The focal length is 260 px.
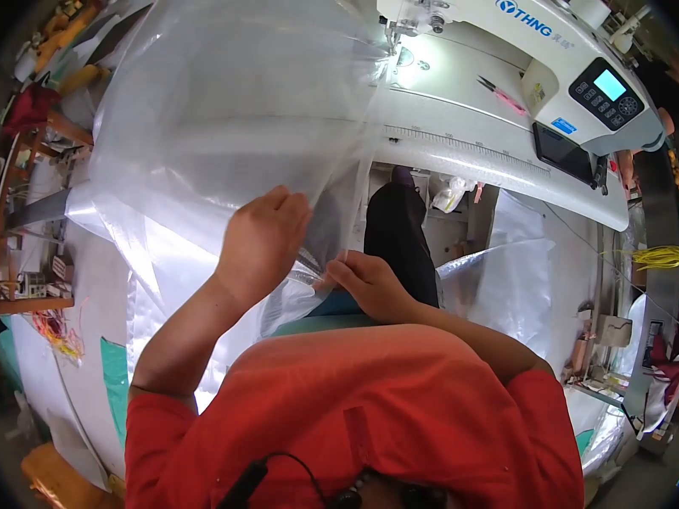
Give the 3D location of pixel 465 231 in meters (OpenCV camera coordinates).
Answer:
(0.523, -0.099, 0.999)

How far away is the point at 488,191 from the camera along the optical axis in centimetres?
93.6

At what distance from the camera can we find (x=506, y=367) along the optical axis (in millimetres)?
235

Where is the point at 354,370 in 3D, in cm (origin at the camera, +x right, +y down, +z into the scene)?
(1.2, 8.9, 18.8)

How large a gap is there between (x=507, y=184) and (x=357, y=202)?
24.7 cm

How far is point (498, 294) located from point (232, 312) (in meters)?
0.77

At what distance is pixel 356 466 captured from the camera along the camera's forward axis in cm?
13.2

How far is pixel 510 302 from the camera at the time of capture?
675 mm

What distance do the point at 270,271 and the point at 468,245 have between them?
3.089ft

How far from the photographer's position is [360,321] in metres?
0.31

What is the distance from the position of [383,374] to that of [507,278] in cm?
69.9

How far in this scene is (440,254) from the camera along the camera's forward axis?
3.315 ft

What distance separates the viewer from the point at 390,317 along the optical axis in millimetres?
282

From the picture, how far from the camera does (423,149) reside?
31.7 centimetres

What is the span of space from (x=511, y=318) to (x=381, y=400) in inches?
27.77

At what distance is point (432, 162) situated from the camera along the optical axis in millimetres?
330

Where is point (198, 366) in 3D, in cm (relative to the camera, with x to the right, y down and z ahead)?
(-15.8, 12.3, 24.1)
